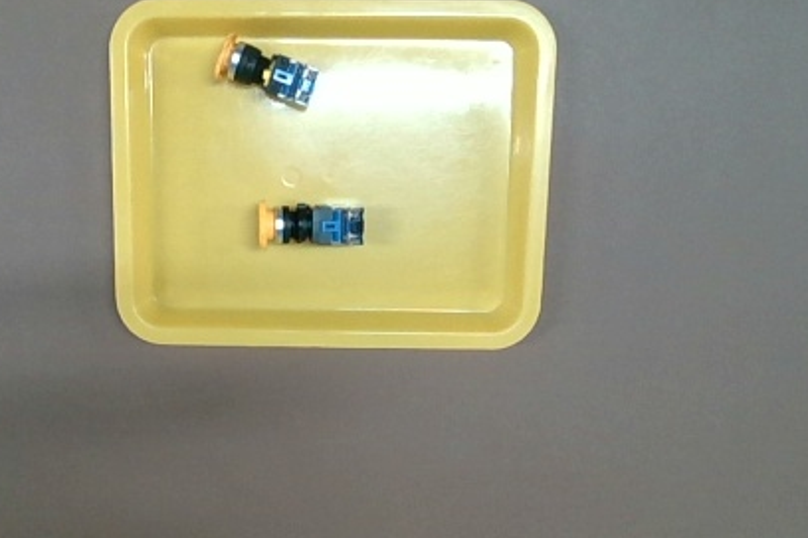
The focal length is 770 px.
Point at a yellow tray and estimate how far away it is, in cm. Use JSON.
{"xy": [426, 125], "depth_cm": 60.2}
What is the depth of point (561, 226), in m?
0.610
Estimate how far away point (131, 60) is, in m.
0.582
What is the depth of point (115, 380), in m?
0.644
